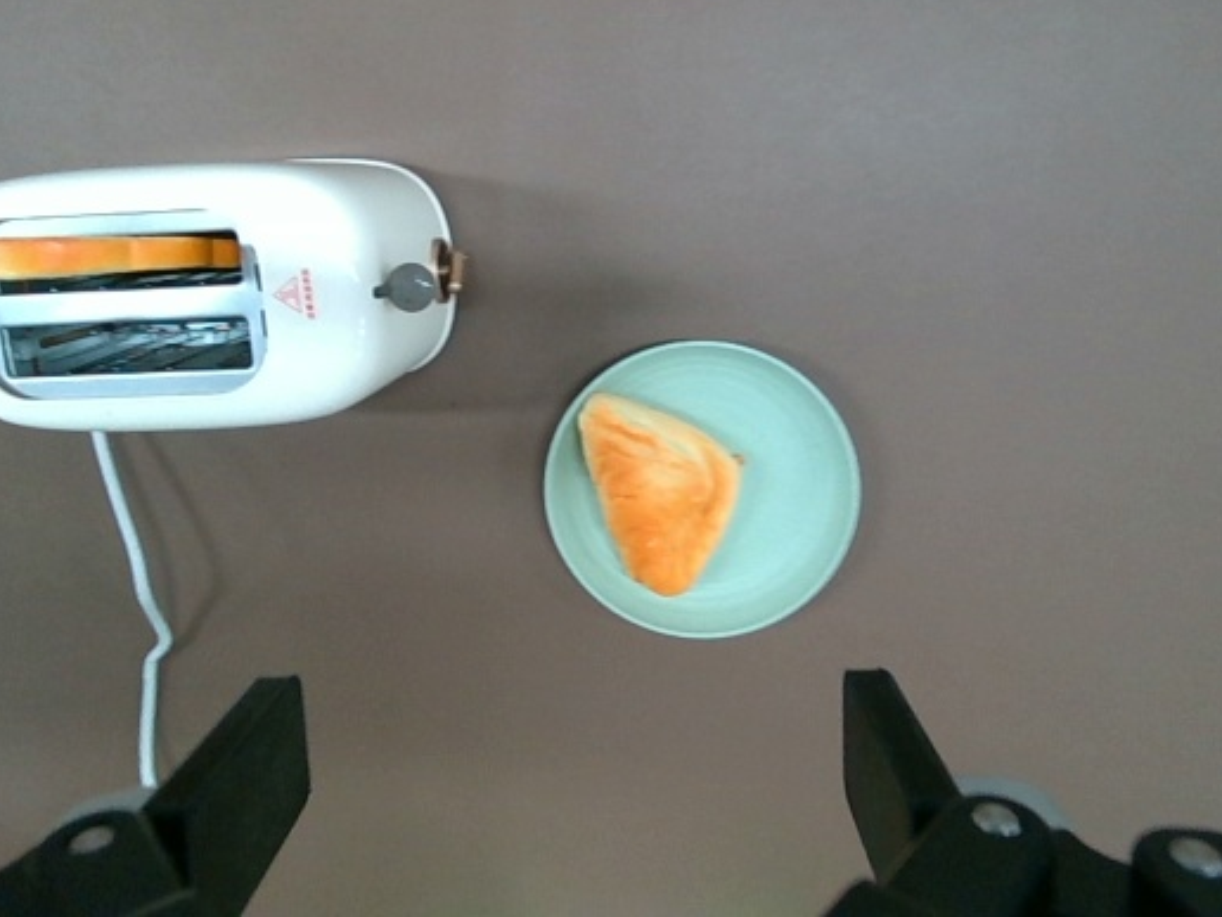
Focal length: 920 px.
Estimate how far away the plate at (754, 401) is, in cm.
59.1
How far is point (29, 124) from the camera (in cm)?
58.7
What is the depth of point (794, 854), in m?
0.649
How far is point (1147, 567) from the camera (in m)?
0.595
